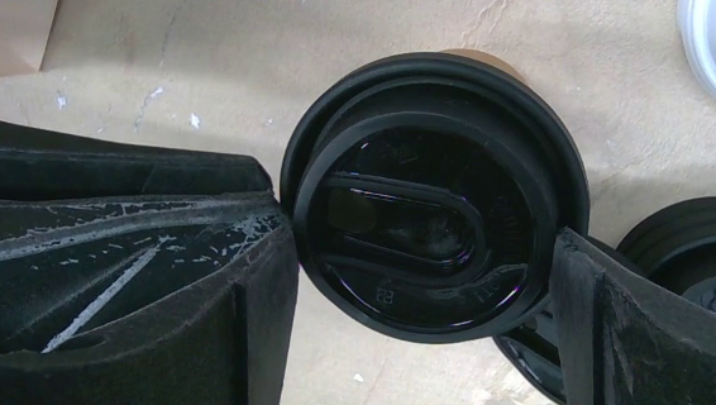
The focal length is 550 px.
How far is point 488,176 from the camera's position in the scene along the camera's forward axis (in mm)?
134

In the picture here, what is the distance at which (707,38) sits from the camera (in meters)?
0.18

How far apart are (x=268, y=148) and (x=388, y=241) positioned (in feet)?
0.44

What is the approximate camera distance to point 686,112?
0.678 feet

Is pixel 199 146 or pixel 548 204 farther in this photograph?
pixel 199 146

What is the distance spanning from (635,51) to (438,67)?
0.369 feet

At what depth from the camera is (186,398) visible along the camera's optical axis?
86 millimetres

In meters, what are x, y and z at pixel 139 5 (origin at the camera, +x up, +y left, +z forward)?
(0.088, 0.096, 0.255)

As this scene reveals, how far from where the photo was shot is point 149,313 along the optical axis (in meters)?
0.10

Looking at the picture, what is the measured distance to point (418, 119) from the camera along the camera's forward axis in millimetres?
133

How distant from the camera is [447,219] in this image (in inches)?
5.62

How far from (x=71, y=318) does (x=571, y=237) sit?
123 millimetres

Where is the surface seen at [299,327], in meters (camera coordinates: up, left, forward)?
(-0.069, 0.031, 0.314)

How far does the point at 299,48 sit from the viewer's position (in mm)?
243

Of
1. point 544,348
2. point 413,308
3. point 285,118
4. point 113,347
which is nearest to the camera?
point 113,347

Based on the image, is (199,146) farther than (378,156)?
Yes

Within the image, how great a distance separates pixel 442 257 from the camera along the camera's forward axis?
5.81 inches

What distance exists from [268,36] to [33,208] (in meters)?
0.14

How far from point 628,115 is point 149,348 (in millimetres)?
203

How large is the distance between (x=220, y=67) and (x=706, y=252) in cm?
22.0

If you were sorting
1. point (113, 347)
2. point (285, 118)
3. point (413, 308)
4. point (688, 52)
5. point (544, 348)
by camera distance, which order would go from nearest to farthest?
1. point (113, 347)
2. point (413, 308)
3. point (688, 52)
4. point (544, 348)
5. point (285, 118)

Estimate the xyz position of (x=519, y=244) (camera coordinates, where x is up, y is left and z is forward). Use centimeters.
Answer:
(-1.1, -4.2, 13.9)
